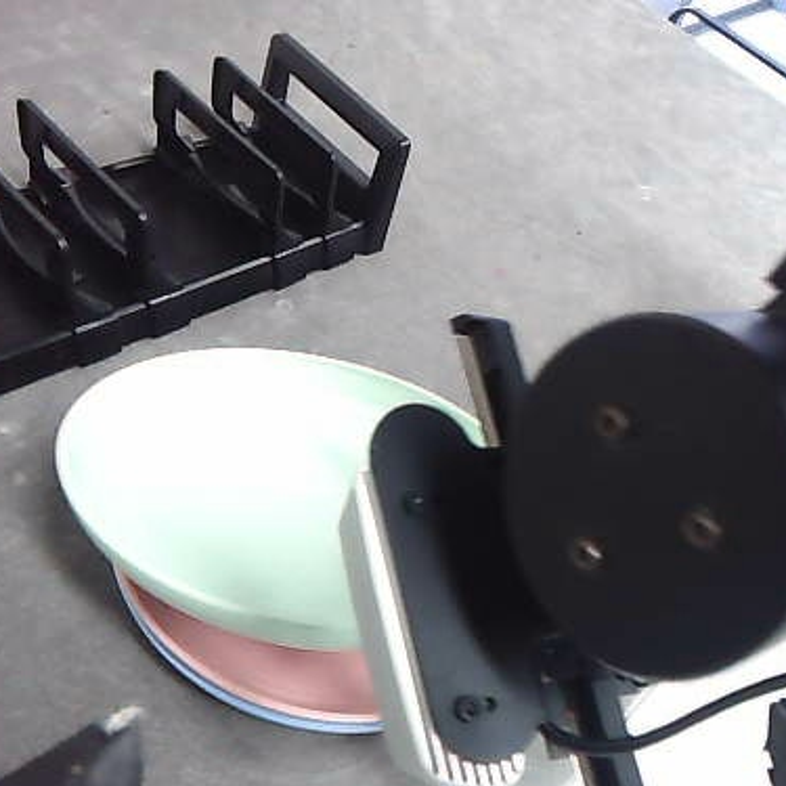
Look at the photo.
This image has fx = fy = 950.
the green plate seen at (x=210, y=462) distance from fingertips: 11.7 inches
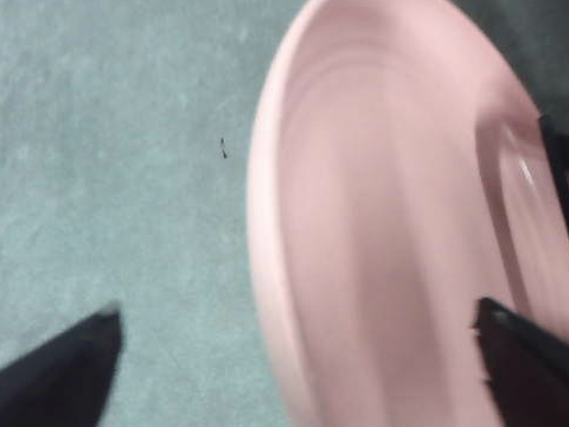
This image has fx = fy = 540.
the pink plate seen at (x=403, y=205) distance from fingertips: 3.4 inches
